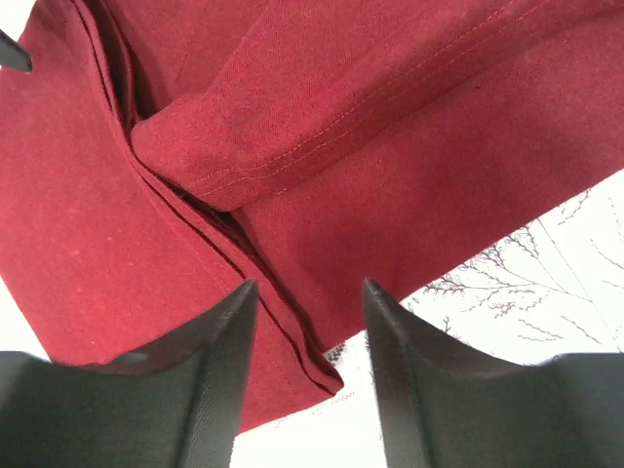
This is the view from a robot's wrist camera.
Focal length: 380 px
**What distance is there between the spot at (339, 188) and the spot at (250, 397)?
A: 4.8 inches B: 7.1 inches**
A

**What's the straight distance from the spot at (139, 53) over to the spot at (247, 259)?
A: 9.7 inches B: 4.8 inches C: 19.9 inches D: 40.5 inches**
B

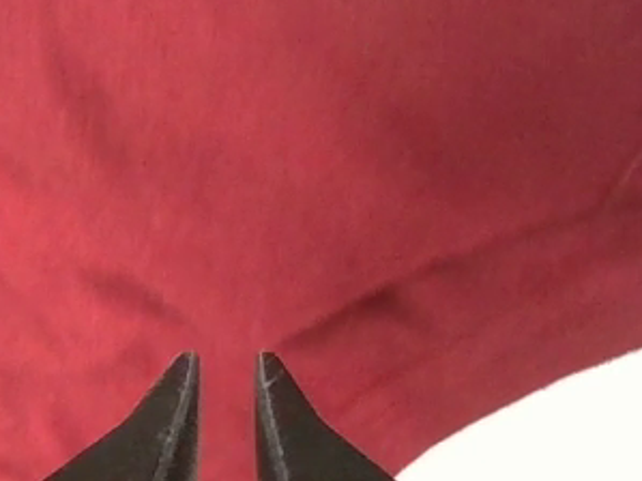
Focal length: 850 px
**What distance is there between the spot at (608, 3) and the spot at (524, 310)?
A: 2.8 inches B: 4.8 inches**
A

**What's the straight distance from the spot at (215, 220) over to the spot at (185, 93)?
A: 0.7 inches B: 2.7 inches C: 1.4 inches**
C

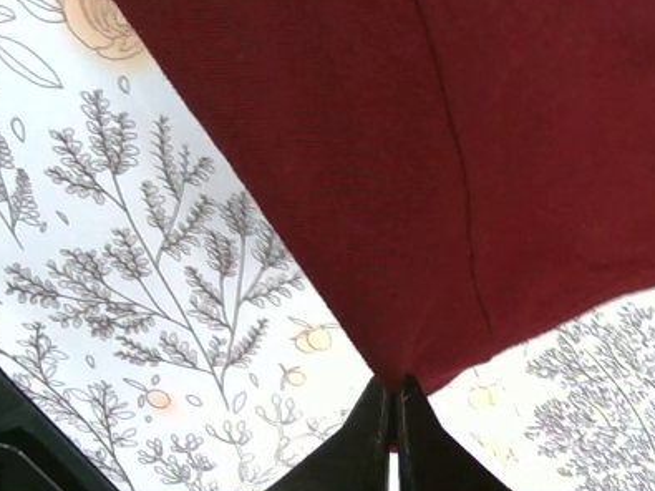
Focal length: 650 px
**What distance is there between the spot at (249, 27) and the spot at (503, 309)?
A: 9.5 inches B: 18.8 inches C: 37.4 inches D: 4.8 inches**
D

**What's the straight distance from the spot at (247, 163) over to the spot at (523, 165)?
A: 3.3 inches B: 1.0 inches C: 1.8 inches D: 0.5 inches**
A

